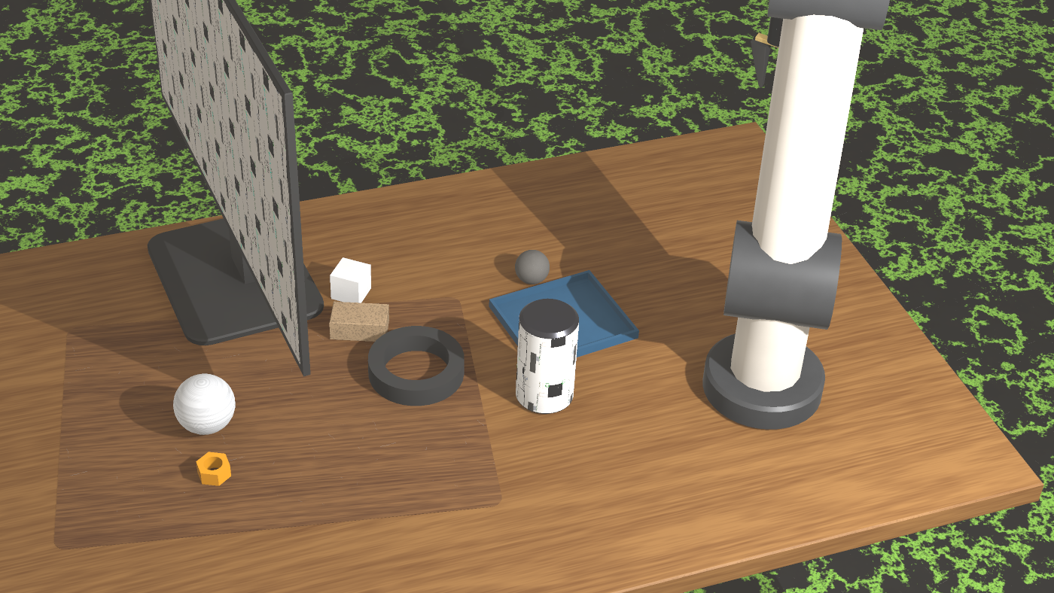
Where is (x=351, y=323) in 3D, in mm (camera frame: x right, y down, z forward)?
(-205, 32, 1933)

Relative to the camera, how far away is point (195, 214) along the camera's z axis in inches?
134.58

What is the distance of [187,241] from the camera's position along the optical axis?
6.774ft

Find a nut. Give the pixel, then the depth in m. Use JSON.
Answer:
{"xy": [212, 463], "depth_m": 1.781}

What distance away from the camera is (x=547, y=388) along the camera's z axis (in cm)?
183.8

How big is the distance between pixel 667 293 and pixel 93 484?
2.373 ft

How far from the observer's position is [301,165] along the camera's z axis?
3.563m

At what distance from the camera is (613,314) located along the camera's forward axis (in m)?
2.000

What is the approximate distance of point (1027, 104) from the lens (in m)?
3.856

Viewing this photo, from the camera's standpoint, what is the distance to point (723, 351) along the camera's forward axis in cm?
190.9

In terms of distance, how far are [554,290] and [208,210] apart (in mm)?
1571

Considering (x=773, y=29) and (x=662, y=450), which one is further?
(x=773, y=29)

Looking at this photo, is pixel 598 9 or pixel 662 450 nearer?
pixel 662 450

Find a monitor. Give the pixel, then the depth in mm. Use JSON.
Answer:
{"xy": [242, 177], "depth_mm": 1815}

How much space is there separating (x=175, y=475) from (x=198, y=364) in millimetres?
176

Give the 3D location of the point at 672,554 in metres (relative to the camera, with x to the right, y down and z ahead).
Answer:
(0.151, 0.269, 1.716)

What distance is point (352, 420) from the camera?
72.79 inches

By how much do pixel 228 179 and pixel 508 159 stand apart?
1755 millimetres

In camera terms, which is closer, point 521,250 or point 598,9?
point 521,250
